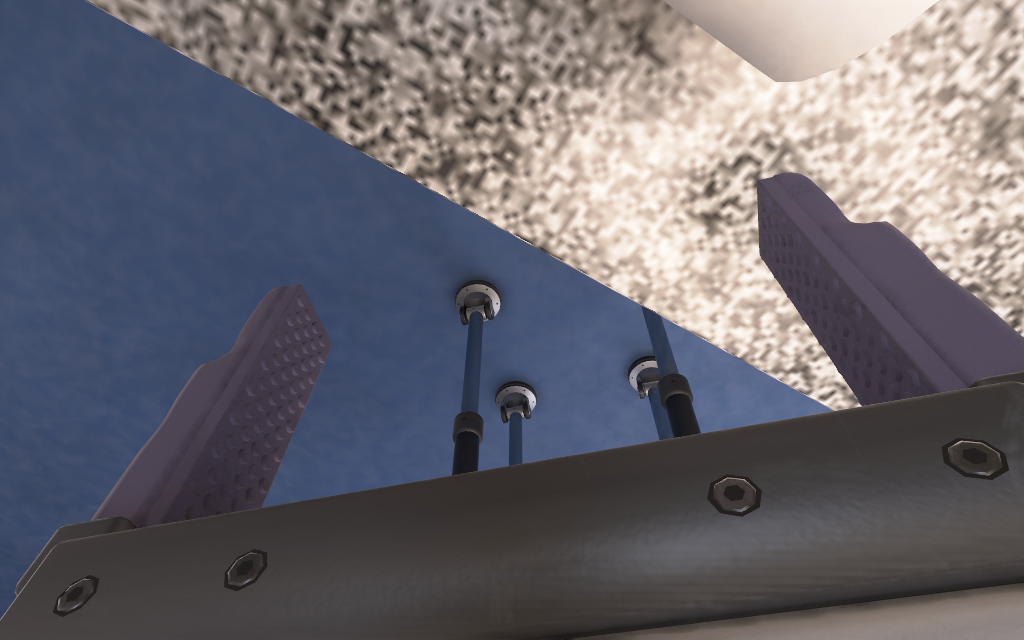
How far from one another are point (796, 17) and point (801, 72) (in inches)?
0.65

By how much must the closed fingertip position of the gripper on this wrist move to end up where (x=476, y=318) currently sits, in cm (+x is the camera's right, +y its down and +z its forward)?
(-7.3, 1.0, 106.1)

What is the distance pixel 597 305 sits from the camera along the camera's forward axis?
130.8 centimetres

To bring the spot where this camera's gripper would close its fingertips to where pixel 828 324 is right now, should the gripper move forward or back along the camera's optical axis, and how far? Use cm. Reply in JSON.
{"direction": "back", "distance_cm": 4.2}

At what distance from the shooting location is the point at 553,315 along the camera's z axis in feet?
4.342

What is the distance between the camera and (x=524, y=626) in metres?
0.052

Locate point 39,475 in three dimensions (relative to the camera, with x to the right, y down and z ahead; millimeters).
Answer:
(-1246, 410, 1624)

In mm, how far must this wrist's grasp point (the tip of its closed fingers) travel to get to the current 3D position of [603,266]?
76

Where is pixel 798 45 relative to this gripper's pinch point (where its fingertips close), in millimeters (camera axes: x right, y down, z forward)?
(54, -42, -30)

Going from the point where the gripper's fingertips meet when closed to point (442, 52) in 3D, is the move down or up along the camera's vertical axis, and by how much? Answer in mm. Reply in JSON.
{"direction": "up", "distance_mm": 67}

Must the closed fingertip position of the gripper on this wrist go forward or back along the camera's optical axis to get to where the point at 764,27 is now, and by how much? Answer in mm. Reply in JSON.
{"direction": "back", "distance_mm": 30}

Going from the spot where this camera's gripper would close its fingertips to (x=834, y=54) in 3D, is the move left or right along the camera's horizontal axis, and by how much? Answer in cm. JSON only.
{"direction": "right", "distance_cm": 6.0}

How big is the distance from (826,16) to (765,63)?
22mm

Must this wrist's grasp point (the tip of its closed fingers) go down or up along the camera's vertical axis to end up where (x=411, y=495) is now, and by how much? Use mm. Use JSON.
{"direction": "down", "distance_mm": 32}

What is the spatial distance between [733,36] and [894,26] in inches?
1.20

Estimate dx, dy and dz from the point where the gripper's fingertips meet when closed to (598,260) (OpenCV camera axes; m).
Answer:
(0.028, -0.009, 0.069)

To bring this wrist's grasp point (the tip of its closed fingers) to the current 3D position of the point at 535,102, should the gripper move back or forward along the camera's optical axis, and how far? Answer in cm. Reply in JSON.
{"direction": "forward", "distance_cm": 3.8}

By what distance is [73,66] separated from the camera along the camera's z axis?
105.1 centimetres

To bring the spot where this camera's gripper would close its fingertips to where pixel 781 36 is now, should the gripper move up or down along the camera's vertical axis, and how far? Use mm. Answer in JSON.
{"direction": "up", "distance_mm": 44}

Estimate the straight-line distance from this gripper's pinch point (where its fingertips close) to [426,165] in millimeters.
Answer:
70
